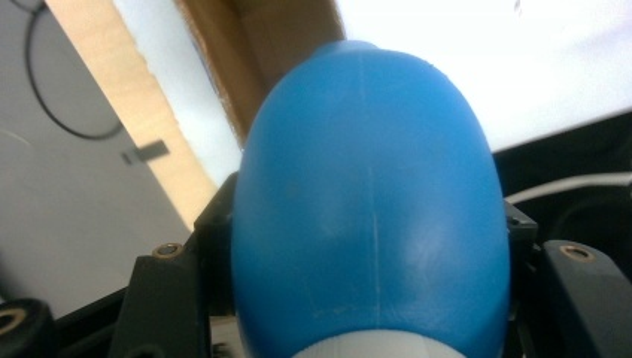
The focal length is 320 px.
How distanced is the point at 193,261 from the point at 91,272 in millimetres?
1605

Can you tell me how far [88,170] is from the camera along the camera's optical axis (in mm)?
1144

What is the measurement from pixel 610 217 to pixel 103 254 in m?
1.557

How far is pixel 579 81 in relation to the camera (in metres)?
0.379

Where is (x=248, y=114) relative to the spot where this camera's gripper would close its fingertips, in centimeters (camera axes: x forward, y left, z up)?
(15.7, 6.7, 6.2)

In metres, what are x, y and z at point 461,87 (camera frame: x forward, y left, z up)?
(0.385, -0.173, 0.110)

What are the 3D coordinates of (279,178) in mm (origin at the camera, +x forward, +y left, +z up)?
(69, 8, 0)

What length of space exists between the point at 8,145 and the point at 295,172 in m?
1.490

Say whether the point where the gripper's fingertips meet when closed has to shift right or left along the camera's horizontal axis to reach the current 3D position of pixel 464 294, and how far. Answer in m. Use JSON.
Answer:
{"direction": "right", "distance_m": 0.019}

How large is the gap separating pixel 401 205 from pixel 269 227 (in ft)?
0.089

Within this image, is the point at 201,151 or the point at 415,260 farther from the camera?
the point at 201,151

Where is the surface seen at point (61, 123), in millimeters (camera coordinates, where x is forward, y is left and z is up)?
(1069, 848, 188)

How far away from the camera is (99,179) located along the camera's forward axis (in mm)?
1158

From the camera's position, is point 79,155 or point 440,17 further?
point 79,155

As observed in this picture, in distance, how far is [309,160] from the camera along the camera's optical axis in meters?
0.067

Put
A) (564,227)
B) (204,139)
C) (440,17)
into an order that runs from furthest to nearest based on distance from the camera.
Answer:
(564,227), (204,139), (440,17)

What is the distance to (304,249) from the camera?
6.3 cm

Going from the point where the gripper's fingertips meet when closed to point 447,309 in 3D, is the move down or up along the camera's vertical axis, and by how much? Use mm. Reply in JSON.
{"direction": "down", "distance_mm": 17}

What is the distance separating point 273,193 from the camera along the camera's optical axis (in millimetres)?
68

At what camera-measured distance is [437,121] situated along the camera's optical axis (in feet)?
0.231

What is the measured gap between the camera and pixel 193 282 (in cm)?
6.3

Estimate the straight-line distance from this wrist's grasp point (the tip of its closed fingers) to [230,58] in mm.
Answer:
207

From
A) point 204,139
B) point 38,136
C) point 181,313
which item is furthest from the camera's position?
point 38,136

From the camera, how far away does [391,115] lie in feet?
0.226

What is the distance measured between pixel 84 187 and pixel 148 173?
0.845 feet

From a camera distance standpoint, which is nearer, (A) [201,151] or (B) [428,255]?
(B) [428,255]

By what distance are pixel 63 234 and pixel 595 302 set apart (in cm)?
160.9
